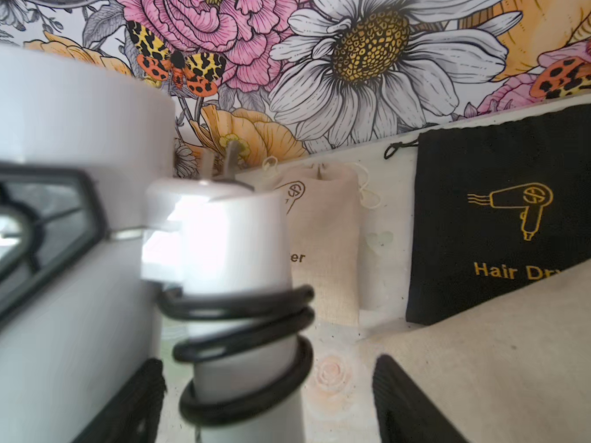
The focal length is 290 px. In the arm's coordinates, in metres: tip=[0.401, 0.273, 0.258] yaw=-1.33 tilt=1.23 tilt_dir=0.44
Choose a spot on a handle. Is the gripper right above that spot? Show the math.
Handle: pixel (234, 237)
Spot straight below the gripper: (266, 370)
Gap right in the image ≈ 0.011 m (measured parallel to the ground, though from here the point appears left of the landing spot)
Gap up in the image ≈ 0.022 m
Image right, in the arm's axes = (cos(yaw), sin(yaw)) = (cos(-1.33), sin(-1.33)) = (0.238, -0.971)
Image up, in the arm's axes = (-sin(yaw), cos(yaw)) = (0.971, 0.238)
Move = gap right × image right + gap up × image up = 0.011 × (0.238, -0.971) + 0.022 × (0.971, 0.238) = (0.024, -0.005) m
New position = tip + move = (0.401, 0.273) + (0.024, -0.005) = (0.425, 0.268) m
Distance to move = √(0.024² + (-0.005)²) = 0.025 m
Lined up (within 0.02 m)? 0.025 ≥ 0.02, so no
